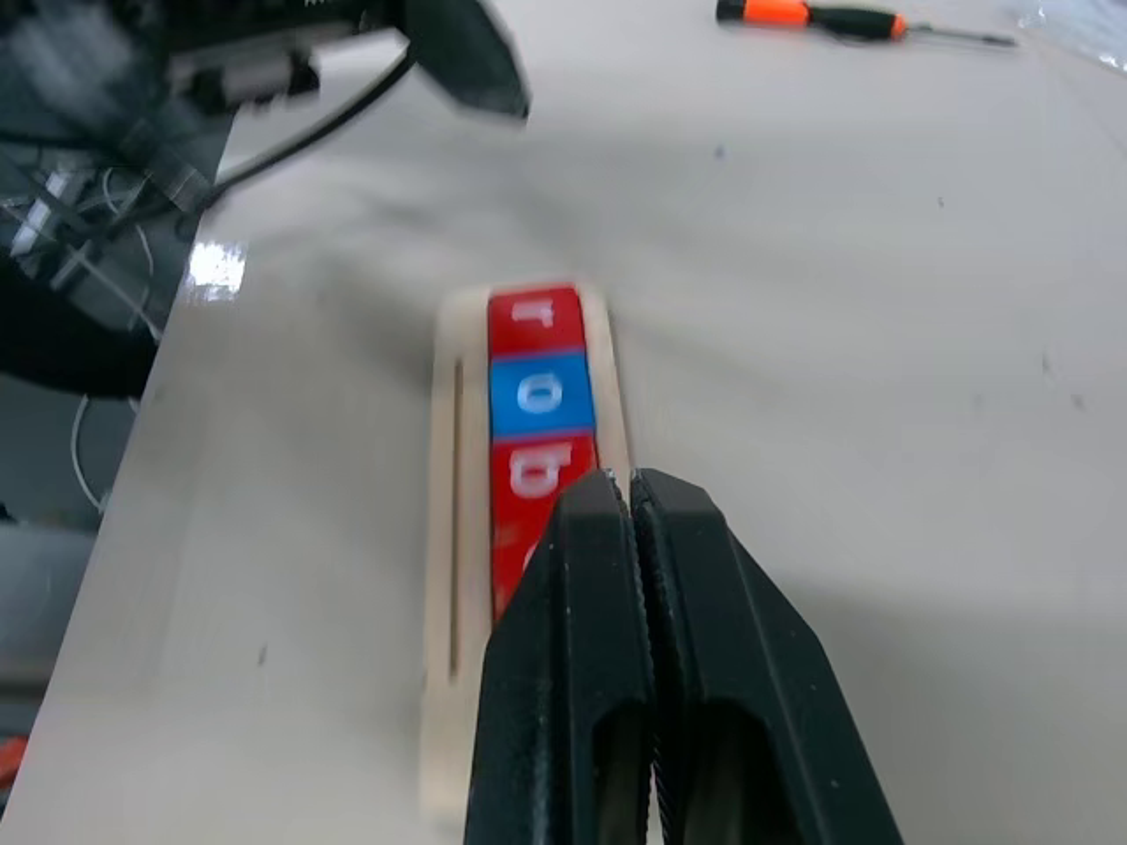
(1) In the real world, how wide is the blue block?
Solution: 3.1 cm
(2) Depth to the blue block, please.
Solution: 21.9 cm
